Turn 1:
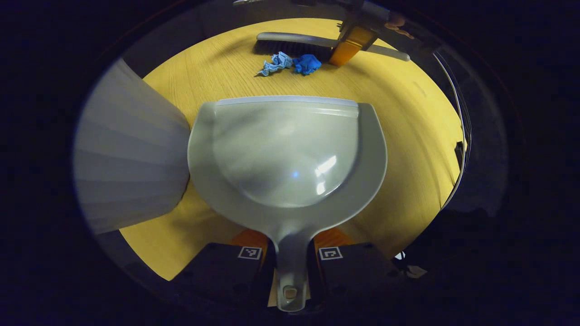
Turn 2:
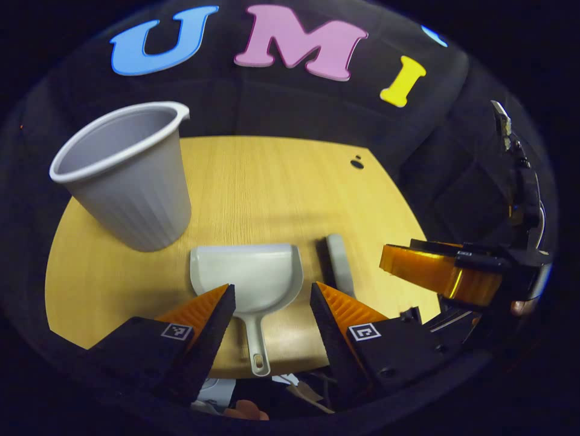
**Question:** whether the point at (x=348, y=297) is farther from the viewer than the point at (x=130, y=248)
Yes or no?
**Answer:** No

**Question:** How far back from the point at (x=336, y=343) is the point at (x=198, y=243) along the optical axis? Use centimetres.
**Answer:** 19.8 centimeters

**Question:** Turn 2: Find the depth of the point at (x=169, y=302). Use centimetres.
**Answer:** 21.0 centimeters

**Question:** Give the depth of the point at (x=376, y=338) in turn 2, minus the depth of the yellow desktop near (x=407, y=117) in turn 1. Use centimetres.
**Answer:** -12.2 centimeters

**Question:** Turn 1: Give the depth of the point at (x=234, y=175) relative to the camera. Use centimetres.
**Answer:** 14.8 centimeters

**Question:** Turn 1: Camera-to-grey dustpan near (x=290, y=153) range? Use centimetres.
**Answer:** 15.3 centimeters

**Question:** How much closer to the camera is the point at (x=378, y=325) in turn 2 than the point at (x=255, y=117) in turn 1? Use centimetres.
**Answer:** 7.3 centimeters

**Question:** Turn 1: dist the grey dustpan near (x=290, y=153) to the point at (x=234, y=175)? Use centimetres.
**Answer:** 6.5 centimeters

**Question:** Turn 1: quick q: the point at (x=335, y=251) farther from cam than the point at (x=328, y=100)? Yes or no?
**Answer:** No

